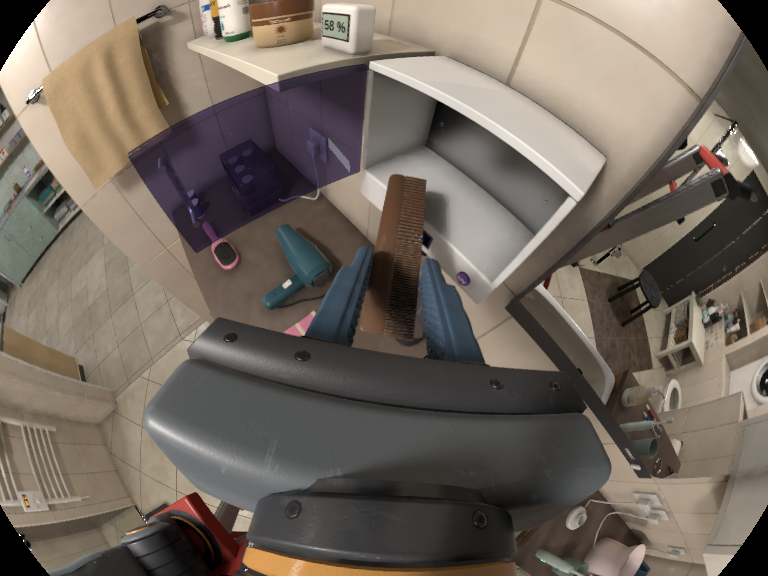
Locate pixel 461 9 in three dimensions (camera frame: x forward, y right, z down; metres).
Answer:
(0.179, 0.091, -0.328)

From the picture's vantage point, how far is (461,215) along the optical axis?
12.26 inches

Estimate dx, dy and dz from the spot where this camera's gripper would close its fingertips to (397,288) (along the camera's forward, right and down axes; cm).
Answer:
(0.0, 0.0, 1.7)

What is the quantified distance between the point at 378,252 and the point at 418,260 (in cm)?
3.4

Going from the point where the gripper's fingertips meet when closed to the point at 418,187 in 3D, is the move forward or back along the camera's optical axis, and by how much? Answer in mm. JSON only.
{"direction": "forward", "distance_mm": 54}

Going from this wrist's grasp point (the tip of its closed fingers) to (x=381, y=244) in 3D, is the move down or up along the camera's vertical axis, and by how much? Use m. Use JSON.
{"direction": "up", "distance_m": 0.020}

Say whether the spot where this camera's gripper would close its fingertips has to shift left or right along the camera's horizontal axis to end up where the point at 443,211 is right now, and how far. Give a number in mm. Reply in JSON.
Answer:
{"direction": "right", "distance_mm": 63}

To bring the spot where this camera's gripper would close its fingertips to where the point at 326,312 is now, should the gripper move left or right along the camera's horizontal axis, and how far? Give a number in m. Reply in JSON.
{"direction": "left", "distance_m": 0.035}

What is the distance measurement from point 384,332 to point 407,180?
166mm

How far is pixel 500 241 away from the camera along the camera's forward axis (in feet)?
0.988

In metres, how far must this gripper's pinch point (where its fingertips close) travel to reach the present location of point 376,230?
0.501

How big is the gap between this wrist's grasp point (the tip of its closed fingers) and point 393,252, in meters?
0.018

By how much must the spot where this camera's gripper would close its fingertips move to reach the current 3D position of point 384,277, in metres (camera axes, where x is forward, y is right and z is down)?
(0.002, -0.010, 0.008)

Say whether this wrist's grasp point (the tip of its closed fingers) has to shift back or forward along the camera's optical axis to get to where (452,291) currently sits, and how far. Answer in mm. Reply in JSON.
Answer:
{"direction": "back", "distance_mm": 55}

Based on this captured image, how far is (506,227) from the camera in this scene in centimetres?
31.3

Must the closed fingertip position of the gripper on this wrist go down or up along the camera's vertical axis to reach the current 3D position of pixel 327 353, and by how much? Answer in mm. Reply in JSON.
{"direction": "down", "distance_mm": 36}

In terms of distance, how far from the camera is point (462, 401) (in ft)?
0.214

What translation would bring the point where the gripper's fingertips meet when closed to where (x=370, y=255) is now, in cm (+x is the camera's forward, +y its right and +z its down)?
(-2.2, -2.0, -0.6)

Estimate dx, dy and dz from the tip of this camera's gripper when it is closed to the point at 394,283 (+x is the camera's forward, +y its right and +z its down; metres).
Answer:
(0.001, -0.002, 0.013)
